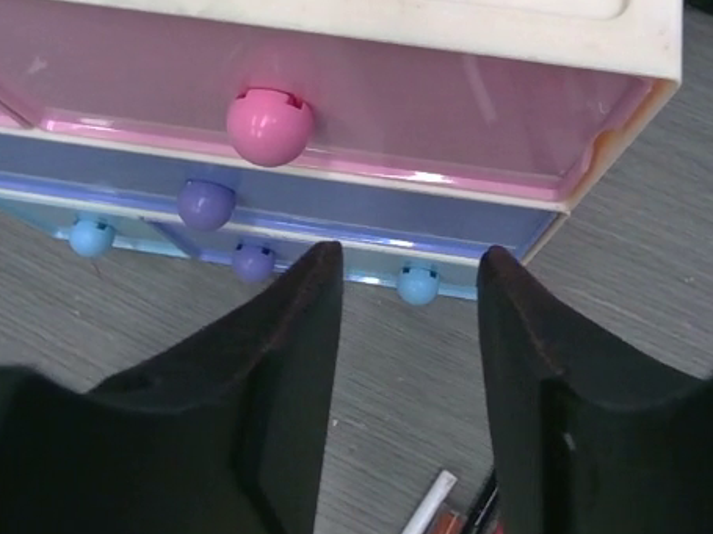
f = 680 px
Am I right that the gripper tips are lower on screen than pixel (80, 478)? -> no
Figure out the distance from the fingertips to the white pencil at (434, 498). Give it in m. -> 0.201
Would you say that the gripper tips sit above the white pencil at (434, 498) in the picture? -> yes
